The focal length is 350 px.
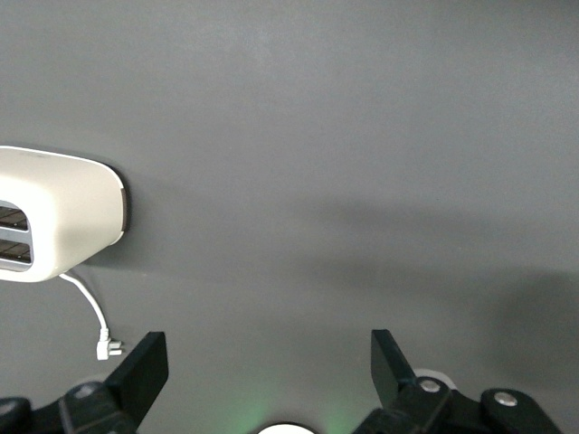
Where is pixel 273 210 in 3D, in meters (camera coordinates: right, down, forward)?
(-0.028, -0.016, 0.531)

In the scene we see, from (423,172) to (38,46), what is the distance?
569mm

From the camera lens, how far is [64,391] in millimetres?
686

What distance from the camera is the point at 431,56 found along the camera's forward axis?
1.470 ft

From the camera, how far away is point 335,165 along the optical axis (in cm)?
50.2

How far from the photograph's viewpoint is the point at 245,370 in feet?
2.064

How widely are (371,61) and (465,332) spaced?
1.449 feet

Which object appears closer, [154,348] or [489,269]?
[154,348]

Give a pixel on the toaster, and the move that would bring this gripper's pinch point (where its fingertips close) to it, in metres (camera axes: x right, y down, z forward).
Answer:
[57,216], offset (-0.262, -0.067, 0.239)

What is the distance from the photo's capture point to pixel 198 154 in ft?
1.691

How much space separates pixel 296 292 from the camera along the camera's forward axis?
0.571m

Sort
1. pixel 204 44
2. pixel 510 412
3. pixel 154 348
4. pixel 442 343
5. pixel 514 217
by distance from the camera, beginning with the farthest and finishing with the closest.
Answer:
pixel 442 343
pixel 514 217
pixel 204 44
pixel 154 348
pixel 510 412

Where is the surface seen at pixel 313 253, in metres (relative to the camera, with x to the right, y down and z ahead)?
(0.033, 0.051, 0.548)

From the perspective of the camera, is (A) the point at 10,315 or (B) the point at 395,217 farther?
(A) the point at 10,315

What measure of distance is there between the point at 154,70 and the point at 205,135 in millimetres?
110

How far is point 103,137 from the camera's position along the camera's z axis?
52.0 cm

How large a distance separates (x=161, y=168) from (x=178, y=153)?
3.7 cm

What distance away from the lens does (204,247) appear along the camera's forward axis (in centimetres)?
56.2
